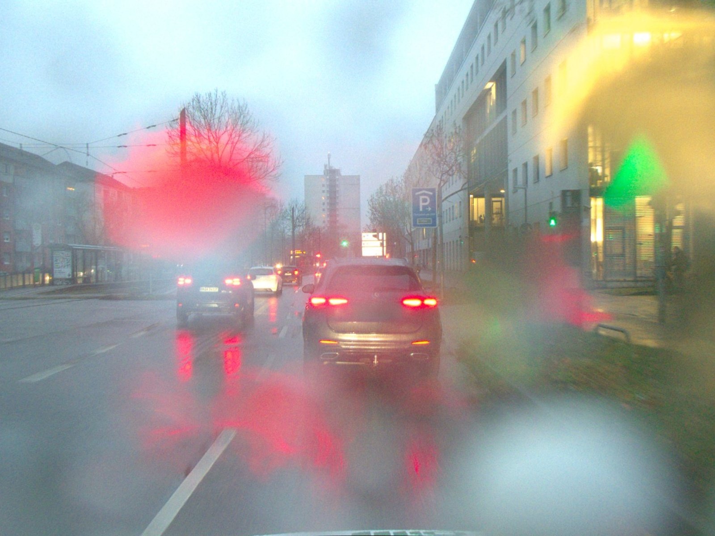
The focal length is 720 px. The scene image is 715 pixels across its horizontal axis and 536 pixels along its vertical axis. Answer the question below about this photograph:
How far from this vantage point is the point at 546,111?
1467 inches

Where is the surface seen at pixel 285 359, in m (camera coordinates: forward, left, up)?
(8.63, 0.85, -1.04)

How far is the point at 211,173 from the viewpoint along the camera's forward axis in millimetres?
43022

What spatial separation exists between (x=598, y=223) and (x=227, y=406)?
27.0 m

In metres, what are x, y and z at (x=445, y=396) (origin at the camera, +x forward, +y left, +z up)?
(8.71, -1.06, -1.48)

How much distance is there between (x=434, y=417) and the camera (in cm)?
862

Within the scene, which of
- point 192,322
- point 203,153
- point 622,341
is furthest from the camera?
point 203,153

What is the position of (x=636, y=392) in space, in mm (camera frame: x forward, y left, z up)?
(7122, -2773, -1181)

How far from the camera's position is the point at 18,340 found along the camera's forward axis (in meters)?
14.7

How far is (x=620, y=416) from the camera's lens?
20.7 feet

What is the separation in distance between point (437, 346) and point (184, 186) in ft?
89.2

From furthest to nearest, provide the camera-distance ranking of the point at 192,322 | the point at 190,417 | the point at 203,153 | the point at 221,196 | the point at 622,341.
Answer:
the point at 221,196 → the point at 203,153 → the point at 192,322 → the point at 622,341 → the point at 190,417

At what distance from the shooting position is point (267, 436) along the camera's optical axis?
8.68 metres

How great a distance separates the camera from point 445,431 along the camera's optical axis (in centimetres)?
867

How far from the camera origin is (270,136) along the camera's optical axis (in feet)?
152

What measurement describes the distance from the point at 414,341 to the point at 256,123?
37.6 metres

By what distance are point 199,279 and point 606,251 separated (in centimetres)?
2000

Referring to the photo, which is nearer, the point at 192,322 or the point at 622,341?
the point at 622,341

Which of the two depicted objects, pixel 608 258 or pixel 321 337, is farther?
pixel 608 258

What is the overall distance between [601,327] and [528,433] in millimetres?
6726

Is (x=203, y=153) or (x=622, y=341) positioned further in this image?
(x=203, y=153)

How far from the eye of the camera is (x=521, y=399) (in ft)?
26.9

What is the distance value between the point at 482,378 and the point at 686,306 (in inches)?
106
